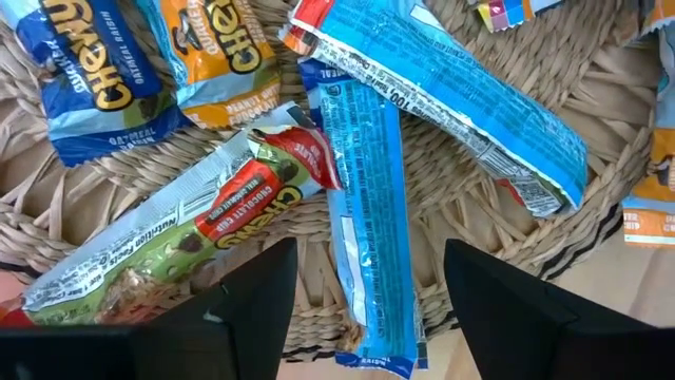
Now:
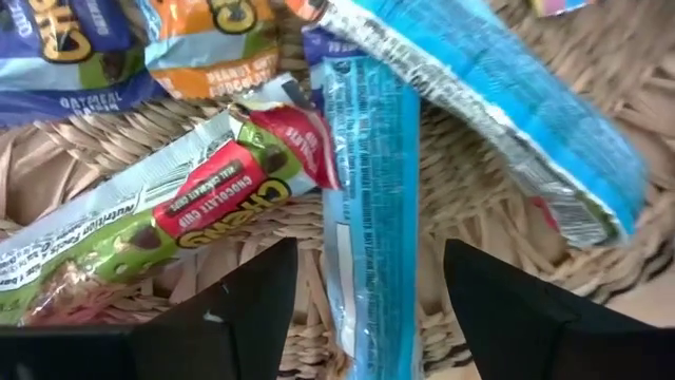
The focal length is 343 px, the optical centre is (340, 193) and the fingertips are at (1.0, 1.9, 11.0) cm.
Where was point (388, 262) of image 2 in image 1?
[386, 244]
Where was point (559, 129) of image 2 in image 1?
[511, 124]
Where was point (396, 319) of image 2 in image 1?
[397, 290]
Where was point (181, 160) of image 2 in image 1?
[209, 178]
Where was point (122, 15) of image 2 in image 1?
[149, 63]
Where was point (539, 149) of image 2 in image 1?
[497, 142]
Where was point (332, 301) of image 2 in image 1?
[343, 282]
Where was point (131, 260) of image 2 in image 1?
[179, 262]
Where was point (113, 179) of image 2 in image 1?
[151, 199]
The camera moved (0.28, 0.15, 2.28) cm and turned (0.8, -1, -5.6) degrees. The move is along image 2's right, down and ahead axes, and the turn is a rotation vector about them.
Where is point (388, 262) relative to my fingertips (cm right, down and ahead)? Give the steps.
Match in image 1: (386, 244)
Lens distortion: small
Without the rotation = (386, 244) rotated by (-0.8, 1, 5.6) degrees = (387, 254)
Shift in y = 254 − 262 = -8 px, too small to triangulate
Estimated depth ≈ 10.1 cm
Right of the camera = (x − centre x) × depth ÷ focal length = (388 − 340) × 10.1 ÷ 343 = 1.4 cm
Down from the camera = (y − centre y) × depth ÷ focal length = (262 − 193) × 10.1 ÷ 343 = 2.0 cm
Offset = (right, down, depth) − fingertips = (1.4, 2.0, 10.1) − (1.0, 1.9, 11.0) = (0.4, 0.1, -0.9) cm
Would the fingertips close on that exact spot? yes
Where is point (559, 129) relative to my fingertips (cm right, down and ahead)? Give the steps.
Match in image 1: (511, 124)
Lens distortion: small
Without the rotation = (511, 124) rotated by (-0.8, 1, 5.6) degrees = (524, 146)
Shift in x = 524 − 559 = -35 px
Pixels from centre = 524 − 340 = 184 px
Depth = (focal length × move right − pixels from centre × move ahead) ÷ shift = (343 × 0.28 − 184 × 2.28) ÷ (-35) = (96.04 − 419.52) ÷ (-35) = -323.48 ÷ (-35) = 9.2 cm
Right of the camera = (x − centre x) × depth ÷ focal length = (559 − 340) × 9.2 ÷ 343 = 5.9 cm
Down from the camera = (y − centre y) × depth ÷ focal length = (129 − 193) × 9.2 ÷ 343 = -1.7 cm
Offset = (right, down, depth) − fingertips = (5.9, -1.7, 9.2) − (1.0, 1.9, 11.0) = (4.9, -3.6, -1.8) cm
Would the fingertips close on that exact spot? no
